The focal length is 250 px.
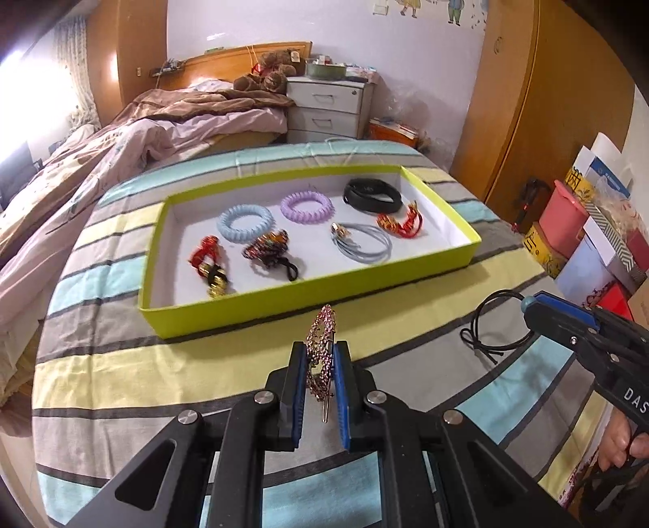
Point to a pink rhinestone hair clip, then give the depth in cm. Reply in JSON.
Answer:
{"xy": [320, 345], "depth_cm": 12.7}

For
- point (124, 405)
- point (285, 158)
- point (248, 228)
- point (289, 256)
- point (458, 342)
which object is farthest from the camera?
point (285, 158)

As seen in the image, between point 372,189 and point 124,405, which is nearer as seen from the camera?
point 124,405

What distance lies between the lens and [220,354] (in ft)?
0.483

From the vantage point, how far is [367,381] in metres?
0.090

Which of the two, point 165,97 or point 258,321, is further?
point 165,97

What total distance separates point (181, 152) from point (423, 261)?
33.58 inches

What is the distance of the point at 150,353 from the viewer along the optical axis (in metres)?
0.139

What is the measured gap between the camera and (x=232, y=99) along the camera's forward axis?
3.223 feet

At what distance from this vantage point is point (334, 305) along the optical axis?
17.9cm

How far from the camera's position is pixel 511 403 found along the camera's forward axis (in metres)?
0.129

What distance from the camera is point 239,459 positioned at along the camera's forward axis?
2.01 inches

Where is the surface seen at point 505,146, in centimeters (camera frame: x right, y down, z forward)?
(66.3, -49.9, 61.4)

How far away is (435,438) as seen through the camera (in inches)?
2.41

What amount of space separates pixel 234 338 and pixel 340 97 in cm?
123.7

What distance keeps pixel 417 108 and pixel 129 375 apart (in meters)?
1.742

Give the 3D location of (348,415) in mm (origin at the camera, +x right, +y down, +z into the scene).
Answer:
(8, 42, 72)

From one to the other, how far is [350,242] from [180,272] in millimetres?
150
